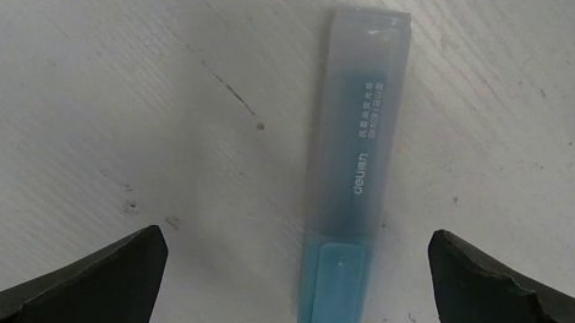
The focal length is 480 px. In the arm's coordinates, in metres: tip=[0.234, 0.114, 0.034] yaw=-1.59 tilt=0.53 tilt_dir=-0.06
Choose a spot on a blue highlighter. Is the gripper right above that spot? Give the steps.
Blue highlighter: pixel (368, 39)
Where the gripper would land: (296, 211)
Gap right in the image ≈ 0.022 m
Gap up in the image ≈ 0.059 m
Image right, in the arm's axes = (cos(yaw), sin(yaw)) = (cos(-1.59), sin(-1.59)) = (-0.019, -1.000)
Image up, in the arm's axes = (-sin(yaw), cos(yaw)) = (1.000, -0.019)
Move = gap right × image right + gap up × image up = 0.022 × (-0.019, -1.000) + 0.059 × (1.000, -0.019) = (0.059, -0.023) m
Goal = tip + move = (0.234, 0.114) + (0.059, -0.023) = (0.293, 0.091) m
Length of the move = √(0.059² + (-0.023)²) = 0.063 m
Lined up (within 0.02 m)? 0.063 ≥ 0.02, so no
